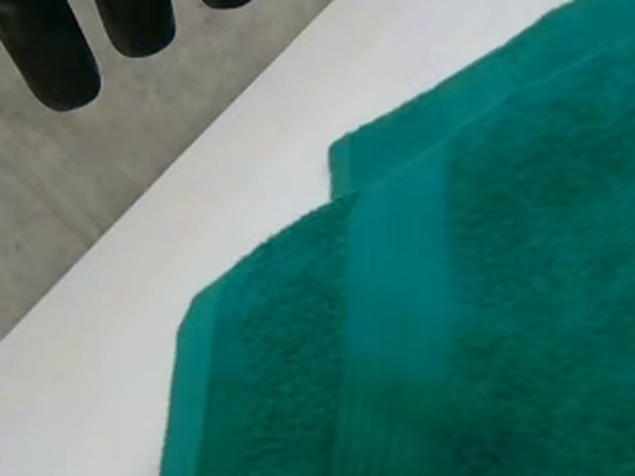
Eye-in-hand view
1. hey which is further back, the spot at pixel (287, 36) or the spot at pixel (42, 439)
The spot at pixel (287, 36) is the more distant one.
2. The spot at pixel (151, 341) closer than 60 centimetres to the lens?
Yes
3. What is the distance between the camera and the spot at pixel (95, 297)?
I'd say 52.9 centimetres.
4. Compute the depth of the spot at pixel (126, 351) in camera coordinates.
The spot at pixel (126, 351) sits about 42.5 centimetres away.
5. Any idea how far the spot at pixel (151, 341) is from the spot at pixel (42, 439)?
About 7.2 centimetres.
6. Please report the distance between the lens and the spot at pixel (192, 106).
Its depth is about 69.0 centimetres.
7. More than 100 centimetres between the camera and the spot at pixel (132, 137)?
No
